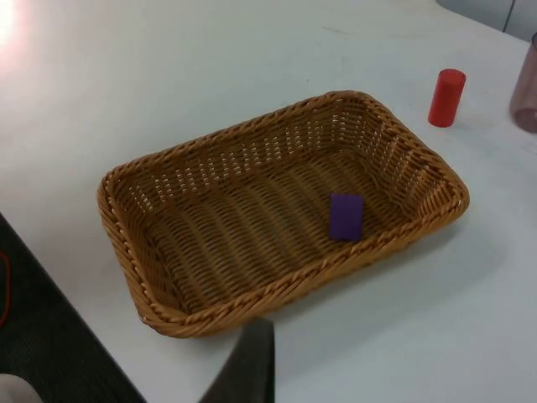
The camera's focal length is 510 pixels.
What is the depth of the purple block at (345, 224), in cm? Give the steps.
Real span ≈ 4.2 cm
Edge pixels: (344, 240), (347, 195)
Apparent span = √((347 - 344)² + (240 - 195)²) = 45 px
Distance from the camera = focal length · real span / apparent span = 510 · 4.2 / 45 = 47.6 cm
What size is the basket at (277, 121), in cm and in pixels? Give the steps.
Real span ≈ 29.7 cm
Edge pixels: (122, 267), (430, 150)
Apparent span = √((430 - 122)² + (267 - 150)²) = 329 px
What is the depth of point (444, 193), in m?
0.459
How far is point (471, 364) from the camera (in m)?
0.404
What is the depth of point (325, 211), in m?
0.509
